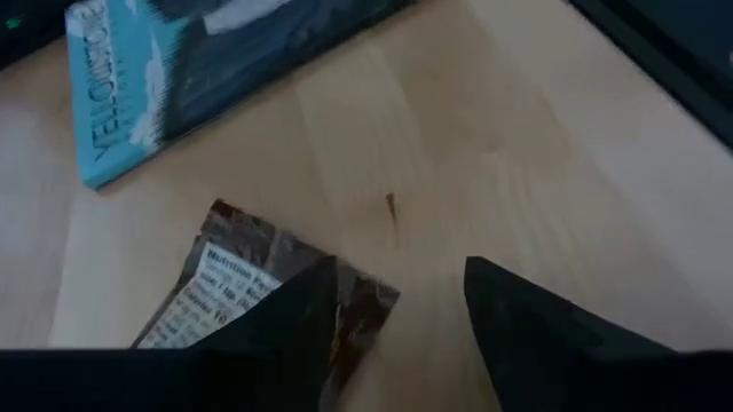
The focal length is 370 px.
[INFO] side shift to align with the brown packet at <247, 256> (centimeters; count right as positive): -5.4
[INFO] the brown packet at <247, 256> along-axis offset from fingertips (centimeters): 2.2
